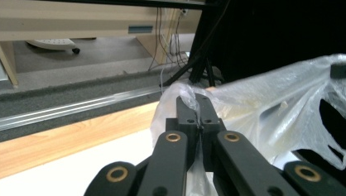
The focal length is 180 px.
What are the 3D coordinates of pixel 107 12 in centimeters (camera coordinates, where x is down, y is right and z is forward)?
(-58.4, -44.1, 121.3)

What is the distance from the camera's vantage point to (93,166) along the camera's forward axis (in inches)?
14.62

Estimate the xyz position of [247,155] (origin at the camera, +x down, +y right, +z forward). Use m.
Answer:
(0.020, 0.025, 0.061)

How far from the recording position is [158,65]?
1.764 metres

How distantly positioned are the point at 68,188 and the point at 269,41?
3.983ft

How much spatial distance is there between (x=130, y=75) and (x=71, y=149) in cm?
120.4

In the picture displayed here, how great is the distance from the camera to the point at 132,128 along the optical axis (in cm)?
48.5

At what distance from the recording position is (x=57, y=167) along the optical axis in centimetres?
35.4

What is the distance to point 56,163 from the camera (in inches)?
14.11

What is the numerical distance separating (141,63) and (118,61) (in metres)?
0.214

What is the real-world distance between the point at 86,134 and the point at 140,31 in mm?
1179

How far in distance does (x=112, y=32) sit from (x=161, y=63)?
0.568m

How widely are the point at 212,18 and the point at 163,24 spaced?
0.401 meters

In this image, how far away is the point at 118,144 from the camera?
42.1 centimetres

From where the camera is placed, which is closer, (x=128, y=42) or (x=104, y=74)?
(x=104, y=74)

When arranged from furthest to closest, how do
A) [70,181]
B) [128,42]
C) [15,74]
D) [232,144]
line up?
1. [128,42]
2. [15,74]
3. [70,181]
4. [232,144]

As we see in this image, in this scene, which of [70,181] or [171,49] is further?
[171,49]

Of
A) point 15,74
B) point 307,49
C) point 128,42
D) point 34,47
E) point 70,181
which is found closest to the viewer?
point 70,181

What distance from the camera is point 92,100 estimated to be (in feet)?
4.115

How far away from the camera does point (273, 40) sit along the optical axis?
3.525 ft

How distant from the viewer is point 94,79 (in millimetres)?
1427

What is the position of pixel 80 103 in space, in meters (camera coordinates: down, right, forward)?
(0.039, -0.625, 1.212)

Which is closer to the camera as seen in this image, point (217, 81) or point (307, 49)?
point (307, 49)
